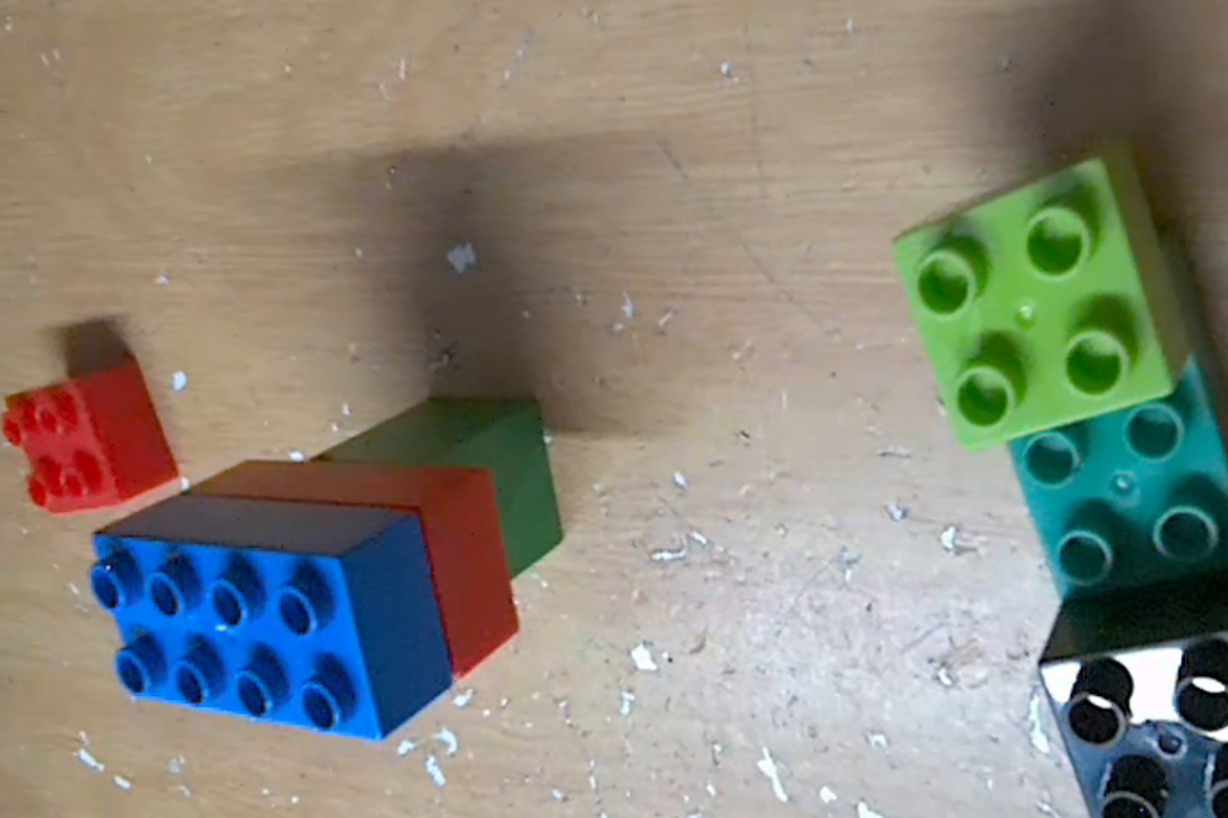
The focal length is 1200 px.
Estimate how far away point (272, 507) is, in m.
0.22
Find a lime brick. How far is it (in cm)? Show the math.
Position in the image: (1042, 290)
Endpoints: (929, 355), (1165, 262)
Apparent size = √((1165 - 929)² + (355 - 262)²) = 254 px
Real size ≈ 3.3 cm
Distance from the camera = focal length · real size / apparent size = 1200 · 3.3 / 254 = 15.6 cm
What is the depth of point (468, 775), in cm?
31.1
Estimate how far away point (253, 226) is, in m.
0.28
